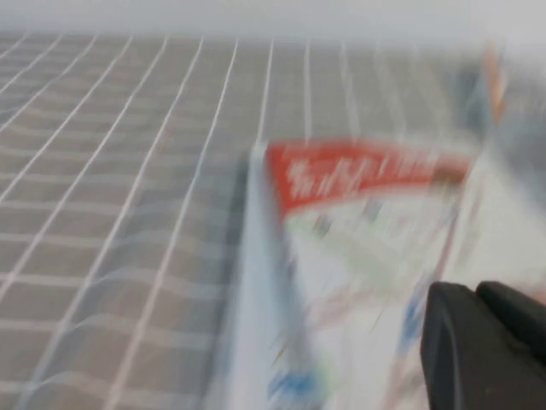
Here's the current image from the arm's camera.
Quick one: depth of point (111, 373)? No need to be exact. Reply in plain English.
About 282 mm.

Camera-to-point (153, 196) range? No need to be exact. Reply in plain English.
Maybe 427 mm.

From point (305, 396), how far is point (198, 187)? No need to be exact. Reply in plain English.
Somewhere around 231 mm.

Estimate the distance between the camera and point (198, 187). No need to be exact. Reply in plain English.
Maybe 440 mm.

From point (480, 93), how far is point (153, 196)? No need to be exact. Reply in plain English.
Looks like 411 mm.

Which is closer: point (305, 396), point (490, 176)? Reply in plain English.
The closer one is point (305, 396).

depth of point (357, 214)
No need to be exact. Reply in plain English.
372 mm from the camera.

